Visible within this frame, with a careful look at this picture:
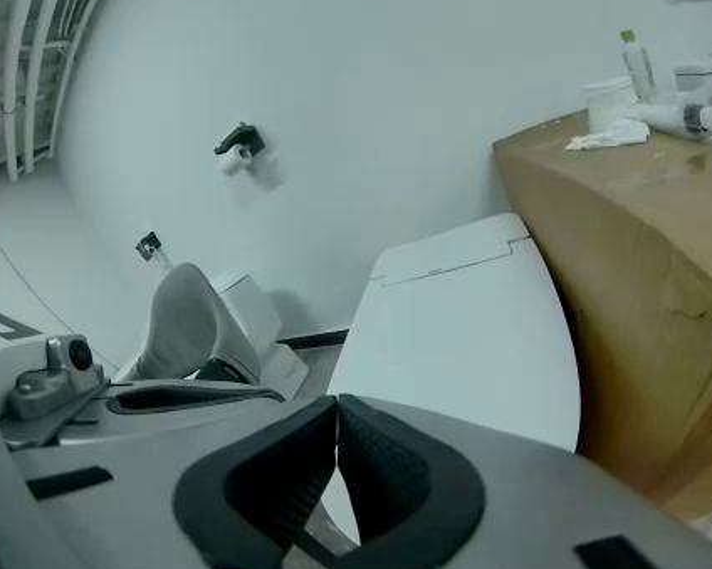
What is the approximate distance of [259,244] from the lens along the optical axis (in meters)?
1.16

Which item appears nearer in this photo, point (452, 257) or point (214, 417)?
point (214, 417)

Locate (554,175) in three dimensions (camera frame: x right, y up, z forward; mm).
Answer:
(286, 150, 293)

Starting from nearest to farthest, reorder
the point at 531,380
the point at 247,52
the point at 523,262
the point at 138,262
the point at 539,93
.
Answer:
the point at 531,380 < the point at 523,262 < the point at 539,93 < the point at 247,52 < the point at 138,262

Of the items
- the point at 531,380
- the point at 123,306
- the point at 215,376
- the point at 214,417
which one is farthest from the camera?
the point at 123,306

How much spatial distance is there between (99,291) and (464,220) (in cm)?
292.9

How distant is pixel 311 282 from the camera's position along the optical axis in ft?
3.94

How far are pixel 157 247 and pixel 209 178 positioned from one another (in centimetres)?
81.6

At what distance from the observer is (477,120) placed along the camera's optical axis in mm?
642

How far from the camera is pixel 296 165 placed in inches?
34.87

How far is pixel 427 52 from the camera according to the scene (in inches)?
22.33

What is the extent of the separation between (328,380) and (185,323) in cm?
81.4

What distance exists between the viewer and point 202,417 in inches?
3.79

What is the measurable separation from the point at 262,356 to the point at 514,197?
3.636 feet

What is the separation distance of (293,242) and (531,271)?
0.93 m

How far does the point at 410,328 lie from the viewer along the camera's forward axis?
45.6cm

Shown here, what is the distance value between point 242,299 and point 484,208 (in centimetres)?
100.5

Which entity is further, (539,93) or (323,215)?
(323,215)

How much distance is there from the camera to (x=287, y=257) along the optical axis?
1.15 m

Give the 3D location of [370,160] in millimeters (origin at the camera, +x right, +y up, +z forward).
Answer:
(53, 424, 807)

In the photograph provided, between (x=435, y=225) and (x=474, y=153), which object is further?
(x=435, y=225)

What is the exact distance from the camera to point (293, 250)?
1.12 metres

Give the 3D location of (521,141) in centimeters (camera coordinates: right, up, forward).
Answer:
(42.0, 34.9, 52.1)
